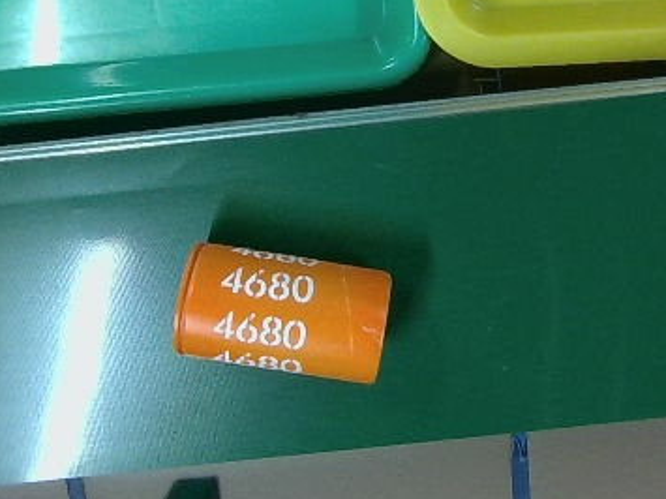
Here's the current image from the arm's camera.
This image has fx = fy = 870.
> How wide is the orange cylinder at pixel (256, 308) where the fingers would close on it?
4.5 cm
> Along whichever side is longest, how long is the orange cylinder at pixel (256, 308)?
8.1 cm
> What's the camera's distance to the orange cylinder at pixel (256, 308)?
33.7 cm
